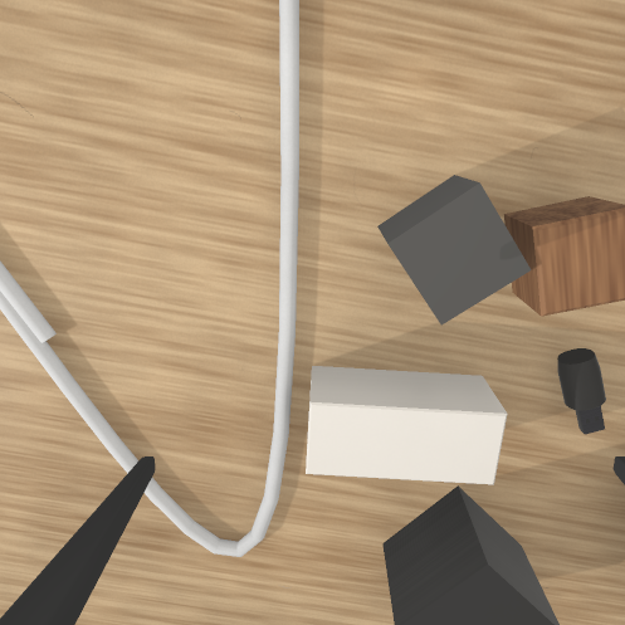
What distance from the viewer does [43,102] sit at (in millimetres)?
180

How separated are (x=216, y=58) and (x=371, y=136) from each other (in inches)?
2.26

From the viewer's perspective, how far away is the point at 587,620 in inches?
9.73

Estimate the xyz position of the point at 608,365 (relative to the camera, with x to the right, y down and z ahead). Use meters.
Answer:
(0.115, 0.021, 0.206)

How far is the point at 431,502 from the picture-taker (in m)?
0.228

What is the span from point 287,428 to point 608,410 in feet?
0.422

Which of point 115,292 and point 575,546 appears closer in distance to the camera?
point 115,292

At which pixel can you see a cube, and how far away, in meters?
(454, 247), 0.160 meters

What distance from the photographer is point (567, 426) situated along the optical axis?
8.48 inches

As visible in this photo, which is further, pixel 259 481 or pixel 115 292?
pixel 259 481

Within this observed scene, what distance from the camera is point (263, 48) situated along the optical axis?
173mm

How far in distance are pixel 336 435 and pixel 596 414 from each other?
102 mm

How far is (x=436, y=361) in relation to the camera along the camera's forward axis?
0.207 metres

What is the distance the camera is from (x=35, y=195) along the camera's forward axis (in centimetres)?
19.0

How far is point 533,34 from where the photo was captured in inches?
6.69

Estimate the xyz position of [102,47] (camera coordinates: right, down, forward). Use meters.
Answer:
(-0.069, -0.087, 0.174)

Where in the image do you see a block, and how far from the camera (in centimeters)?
[404,425], 18.1 centimeters

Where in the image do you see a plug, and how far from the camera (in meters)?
(582,387), 0.196 meters

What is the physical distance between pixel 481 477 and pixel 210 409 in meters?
0.106
